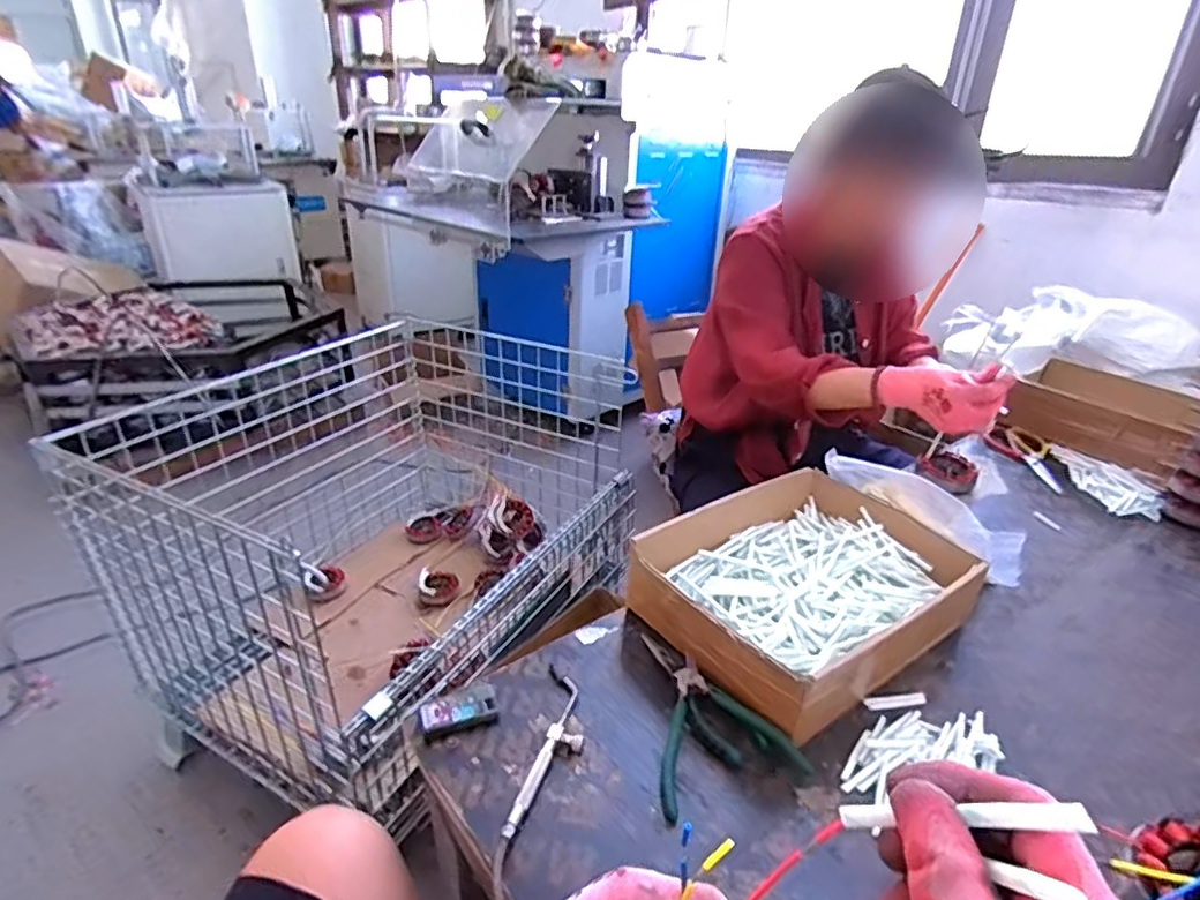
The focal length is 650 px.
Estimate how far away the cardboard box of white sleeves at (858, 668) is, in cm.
70.6
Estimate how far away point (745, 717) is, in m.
0.585
